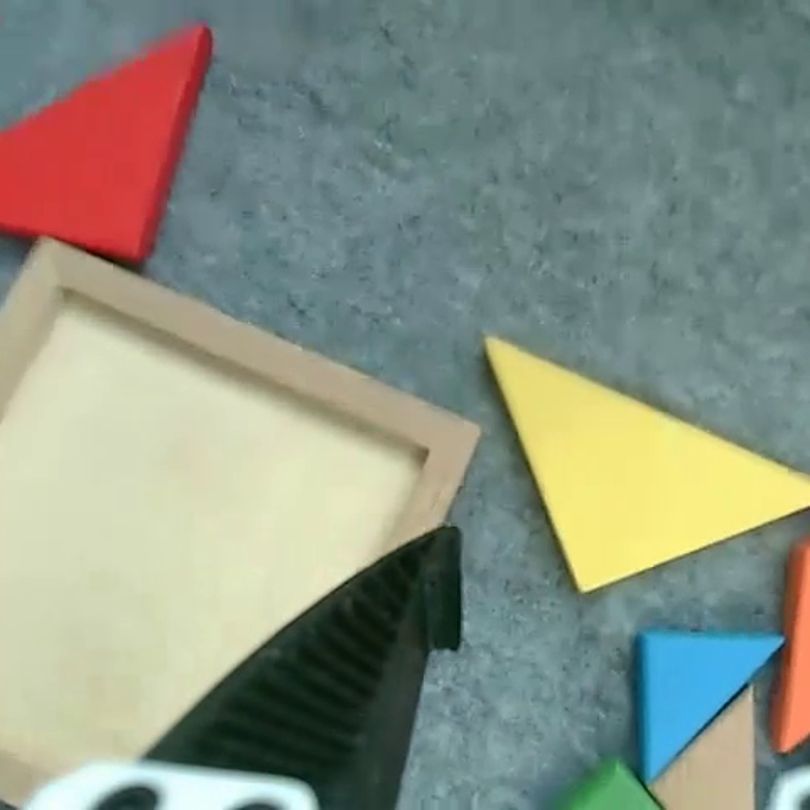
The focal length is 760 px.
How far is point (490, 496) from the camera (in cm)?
19.2
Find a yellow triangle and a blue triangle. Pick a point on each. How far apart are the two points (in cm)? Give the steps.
Yellow triangle: at (626, 464), depth ≈ 18.9 cm
Blue triangle: at (680, 684), depth ≈ 17.8 cm
Offset across the image ≈ 5.2 cm
Depth offset = 18.9 − 17.8 = 1.1 cm
Distance = √(offset across the image² + depth offset²) = √(5.2² + 1.1²) = 5.3 cm
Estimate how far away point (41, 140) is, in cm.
19.4
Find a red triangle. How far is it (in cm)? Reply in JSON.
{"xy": [95, 152], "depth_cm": 19.4}
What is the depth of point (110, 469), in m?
0.19
